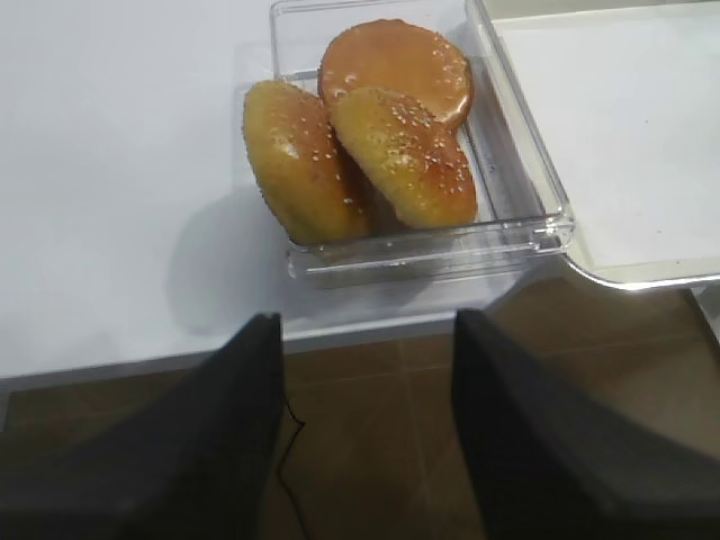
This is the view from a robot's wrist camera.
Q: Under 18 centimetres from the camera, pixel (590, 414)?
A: Yep
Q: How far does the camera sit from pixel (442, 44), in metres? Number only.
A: 0.336
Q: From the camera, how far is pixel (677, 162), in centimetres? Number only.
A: 33.1
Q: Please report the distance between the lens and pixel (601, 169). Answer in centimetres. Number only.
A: 33.0
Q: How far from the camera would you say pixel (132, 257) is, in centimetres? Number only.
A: 29.9
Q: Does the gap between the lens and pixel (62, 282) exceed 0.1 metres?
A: Yep
